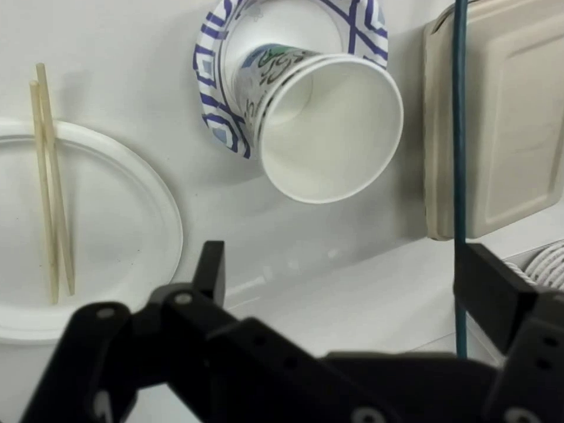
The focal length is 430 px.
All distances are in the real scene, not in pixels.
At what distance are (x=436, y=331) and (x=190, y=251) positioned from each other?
0.40m

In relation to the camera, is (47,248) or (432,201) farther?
(432,201)

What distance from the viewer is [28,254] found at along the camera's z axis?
0.36m

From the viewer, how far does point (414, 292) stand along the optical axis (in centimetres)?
56.9

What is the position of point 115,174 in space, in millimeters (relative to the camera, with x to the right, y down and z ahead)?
(-135, -30, 343)

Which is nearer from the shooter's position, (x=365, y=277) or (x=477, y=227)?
(x=477, y=227)

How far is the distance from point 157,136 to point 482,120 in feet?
0.84

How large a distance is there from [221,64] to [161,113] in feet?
0.20

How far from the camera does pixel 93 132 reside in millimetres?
313

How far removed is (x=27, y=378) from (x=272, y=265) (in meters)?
0.28

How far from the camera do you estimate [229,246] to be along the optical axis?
16.83 inches

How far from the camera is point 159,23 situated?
0.979 feet

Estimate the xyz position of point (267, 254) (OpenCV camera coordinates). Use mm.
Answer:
(-16, 45, 450)

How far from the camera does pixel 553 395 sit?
77mm

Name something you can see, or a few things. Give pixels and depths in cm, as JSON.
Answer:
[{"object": "blue-patterned paper plate", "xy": [217, 76], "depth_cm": 31.3}, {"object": "white paper cup", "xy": [331, 129], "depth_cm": 31.8}, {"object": "beige lidded container", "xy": [525, 117], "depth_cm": 36.7}]

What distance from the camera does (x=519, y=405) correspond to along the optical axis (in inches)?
2.89

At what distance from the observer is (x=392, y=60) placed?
0.38 meters

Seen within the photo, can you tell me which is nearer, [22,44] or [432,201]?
[22,44]
